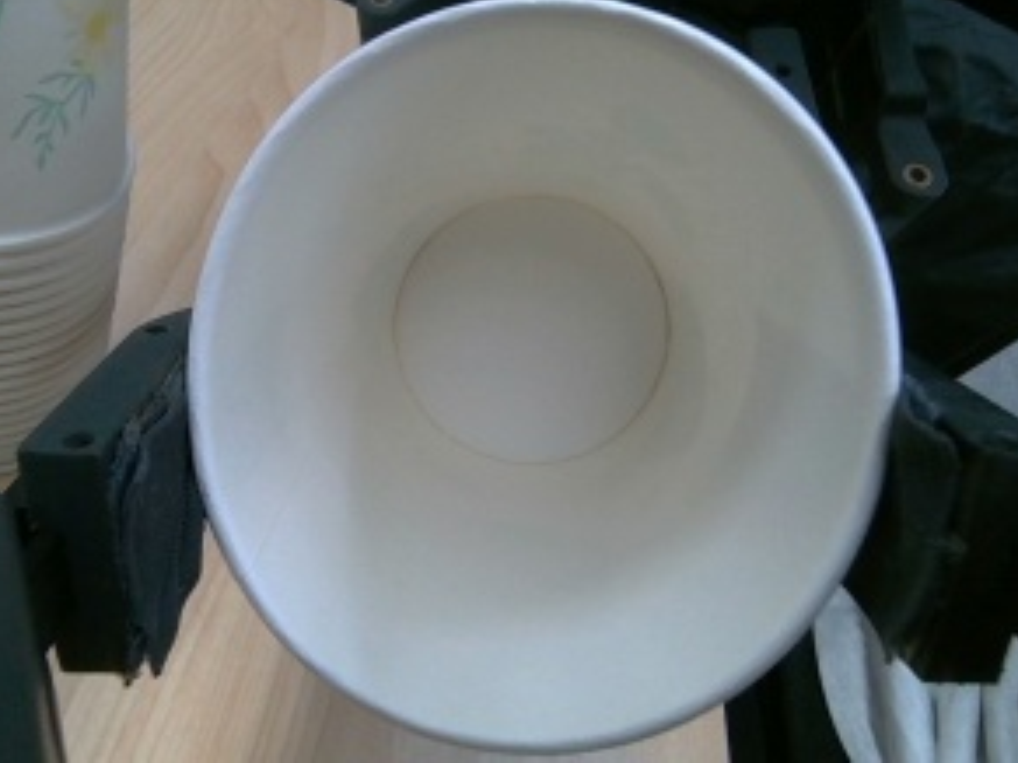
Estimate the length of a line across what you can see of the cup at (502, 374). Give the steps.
Real size ~ 7.4 cm
Edge pixels: (190, 374), (897, 374)
Apparent size = 897 - 190 = 707 px
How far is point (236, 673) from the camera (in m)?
0.210
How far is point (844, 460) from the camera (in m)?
0.082
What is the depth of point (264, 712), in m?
0.206
